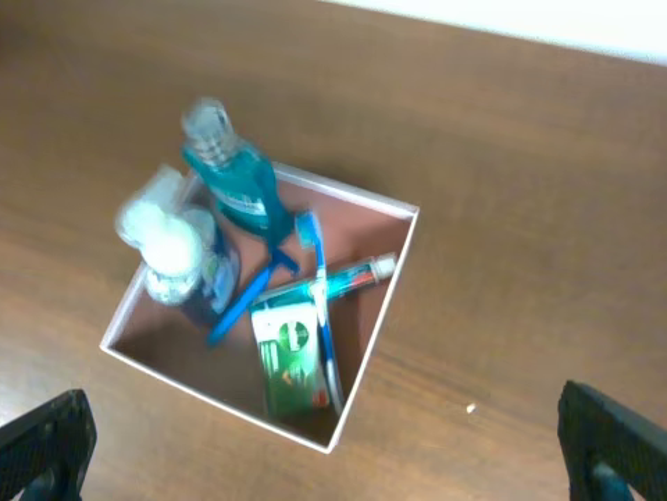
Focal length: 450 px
Check whether pixel 249,324 lies at a greater depth than pixel 66,472.
Yes
Tell me the distance from the viewpoint to pixel 596,117.
18.9 in
dist pixel 467,304 to pixel 366,285?
3.7 in
Please tell me the depth of pixel 64,81 as seen from the camera.
21.7 in
What's the depth to pixel 107,221?
18.8 in
Distance of pixel 366,285 from the lens?
16.9 in
distance from camera to pixel 467,304?
16.6 in
